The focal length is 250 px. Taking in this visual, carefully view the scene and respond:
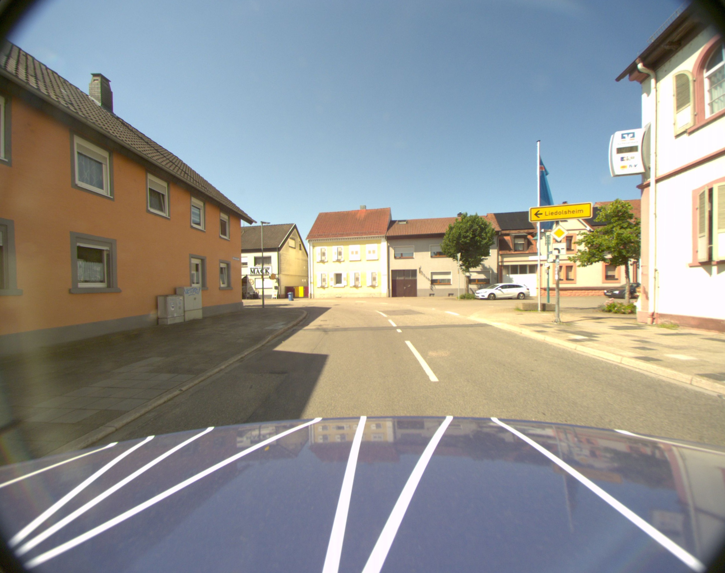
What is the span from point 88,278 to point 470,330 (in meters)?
12.2

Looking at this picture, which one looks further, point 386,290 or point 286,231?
point 286,231

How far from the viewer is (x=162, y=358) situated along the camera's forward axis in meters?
5.77

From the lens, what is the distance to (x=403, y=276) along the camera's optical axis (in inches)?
1163

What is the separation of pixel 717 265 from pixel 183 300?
648 inches

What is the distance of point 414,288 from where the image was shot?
96.1 feet

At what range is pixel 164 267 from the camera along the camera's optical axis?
9.98 meters

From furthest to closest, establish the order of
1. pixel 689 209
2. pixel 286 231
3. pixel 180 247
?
1. pixel 286 231
2. pixel 180 247
3. pixel 689 209

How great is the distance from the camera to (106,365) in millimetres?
5295

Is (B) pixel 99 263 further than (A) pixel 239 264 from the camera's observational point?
No

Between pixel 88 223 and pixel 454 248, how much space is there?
78.8ft

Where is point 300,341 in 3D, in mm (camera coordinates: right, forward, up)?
(-1994, 7959, -1631)

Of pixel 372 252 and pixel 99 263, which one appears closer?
pixel 99 263

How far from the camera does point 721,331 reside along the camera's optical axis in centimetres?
628

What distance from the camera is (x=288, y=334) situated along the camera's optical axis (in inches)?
358

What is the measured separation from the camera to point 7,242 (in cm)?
553

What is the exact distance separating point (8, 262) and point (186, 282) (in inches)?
225

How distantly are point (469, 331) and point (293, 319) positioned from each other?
785 cm

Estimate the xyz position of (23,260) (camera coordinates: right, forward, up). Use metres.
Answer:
(-7.78, 5.81, 0.65)

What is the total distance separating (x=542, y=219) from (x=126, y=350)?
12.7 meters

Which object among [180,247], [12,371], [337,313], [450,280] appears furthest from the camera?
[450,280]

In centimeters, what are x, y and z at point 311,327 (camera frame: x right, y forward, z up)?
(-221, 1073, -159)

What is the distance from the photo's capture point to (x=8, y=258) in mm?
5555
